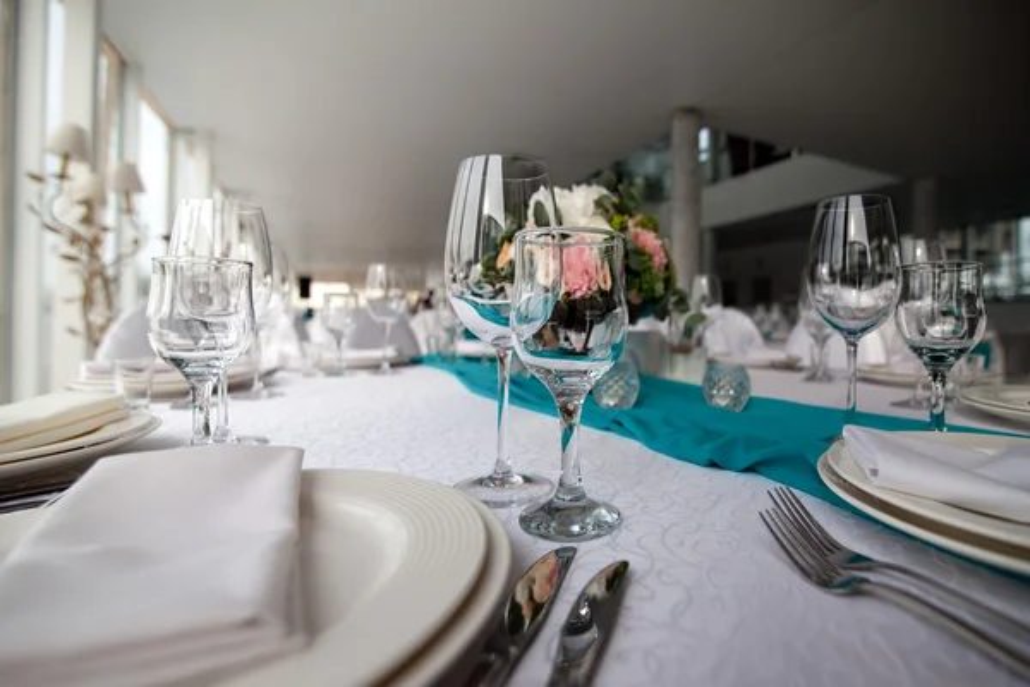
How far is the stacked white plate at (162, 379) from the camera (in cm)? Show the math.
Opposite edges: (70, 382), (251, 379)
True span ≈ 37.5 cm
Span in the image = √((251 − 70)² + (382 − 379)²) = 181 px
Focal length ≈ 540 px
Distance = focal length × true span ÷ span in the image = 540 × 37.5 ÷ 181 = 111.9 cm
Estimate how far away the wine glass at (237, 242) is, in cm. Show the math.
Opposite edges: (220, 198), (220, 441)
True span ≈ 39.2 cm
Span in the image = 441 − 198 = 243 px
Distance = focal length × true span ÷ span in the image = 540 × 39.2 ÷ 243 = 87.1 cm
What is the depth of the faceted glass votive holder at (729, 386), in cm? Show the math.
Opposite edges: (726, 362), (726, 409)
True span ≈ 7.9 cm
Span in the image = 409 − 362 = 47 px
Distance = focal length × true span ÷ span in the image = 540 × 7.9 ÷ 47 = 90.8 cm
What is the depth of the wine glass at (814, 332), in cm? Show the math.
Opposite edges: (806, 271), (814, 381)
True span ≈ 26.3 cm
Span in the image = √((814 − 806)² + (381 − 271)²) = 110 px
Distance = focal length × true span ÷ span in the image = 540 × 26.3 ÷ 110 = 129.1 cm
